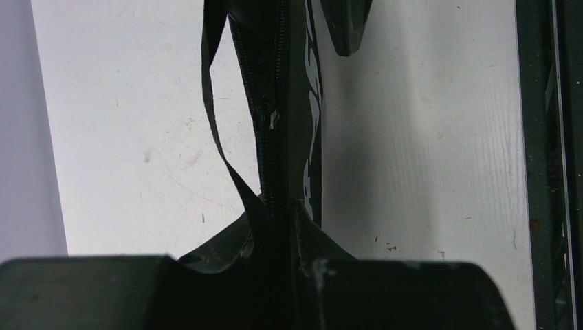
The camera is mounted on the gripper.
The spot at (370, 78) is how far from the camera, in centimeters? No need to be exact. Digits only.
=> 28
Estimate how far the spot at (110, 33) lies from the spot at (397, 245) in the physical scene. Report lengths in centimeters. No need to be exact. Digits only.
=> 49
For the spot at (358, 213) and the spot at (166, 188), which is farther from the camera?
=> spot at (166, 188)
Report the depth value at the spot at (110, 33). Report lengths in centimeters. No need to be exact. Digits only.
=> 44
